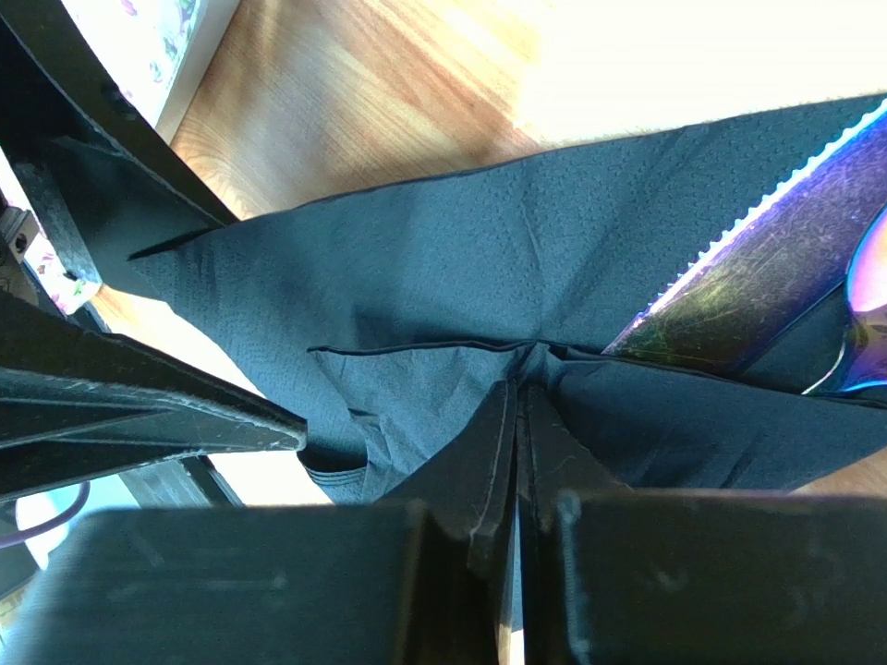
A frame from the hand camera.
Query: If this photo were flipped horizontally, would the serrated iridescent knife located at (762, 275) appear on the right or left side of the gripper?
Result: left
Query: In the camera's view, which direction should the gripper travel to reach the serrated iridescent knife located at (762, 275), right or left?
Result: right
